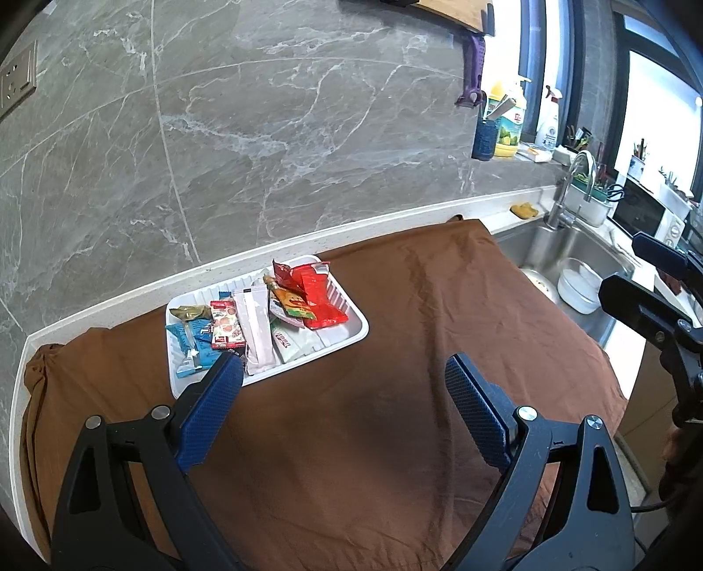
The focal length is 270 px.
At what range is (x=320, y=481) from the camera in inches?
10.87

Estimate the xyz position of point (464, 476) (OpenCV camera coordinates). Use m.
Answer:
(0.160, 0.251, 0.270)

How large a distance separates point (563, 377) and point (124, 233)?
0.84m

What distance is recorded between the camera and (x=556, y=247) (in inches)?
37.37

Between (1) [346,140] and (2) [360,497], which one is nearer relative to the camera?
(2) [360,497]

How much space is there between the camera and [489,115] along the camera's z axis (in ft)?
1.91

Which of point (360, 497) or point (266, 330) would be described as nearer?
point (360, 497)

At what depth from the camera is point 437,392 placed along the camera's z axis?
0.36 metres

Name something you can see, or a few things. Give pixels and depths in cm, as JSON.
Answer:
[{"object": "white tray", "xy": [358, 332], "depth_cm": 43.1}]

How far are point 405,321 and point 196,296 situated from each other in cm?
40.3

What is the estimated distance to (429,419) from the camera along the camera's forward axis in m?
0.33

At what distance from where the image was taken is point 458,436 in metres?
0.31

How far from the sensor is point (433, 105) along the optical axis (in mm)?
475

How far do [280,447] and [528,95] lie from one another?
1343 millimetres

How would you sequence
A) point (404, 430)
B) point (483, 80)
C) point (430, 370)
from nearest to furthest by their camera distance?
point (404, 430) < point (430, 370) < point (483, 80)

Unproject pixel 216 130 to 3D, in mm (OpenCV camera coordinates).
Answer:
(-203, -250, 345)

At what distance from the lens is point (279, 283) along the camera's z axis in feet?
1.50

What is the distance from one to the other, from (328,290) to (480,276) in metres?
0.35
